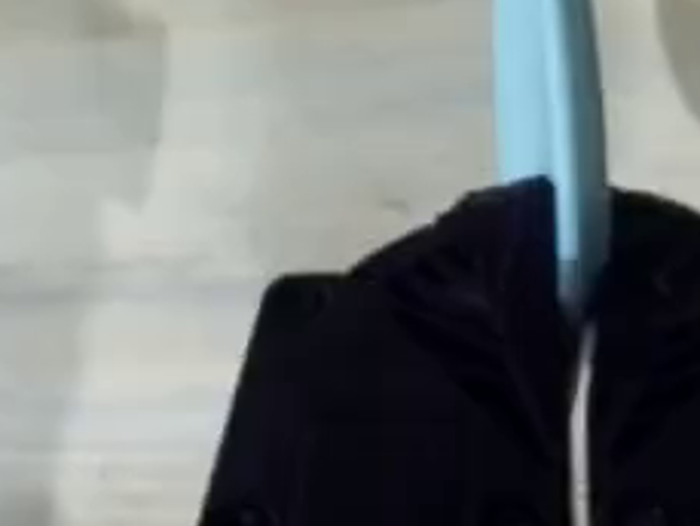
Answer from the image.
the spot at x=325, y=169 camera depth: 43.9 centimetres
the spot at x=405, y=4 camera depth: 39.8 centimetres
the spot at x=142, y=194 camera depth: 48.1 centimetres
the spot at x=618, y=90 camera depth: 37.5 centimetres
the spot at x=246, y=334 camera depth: 48.5 centimetres
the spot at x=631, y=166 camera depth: 38.3 centimetres
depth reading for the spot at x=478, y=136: 40.4 centimetres
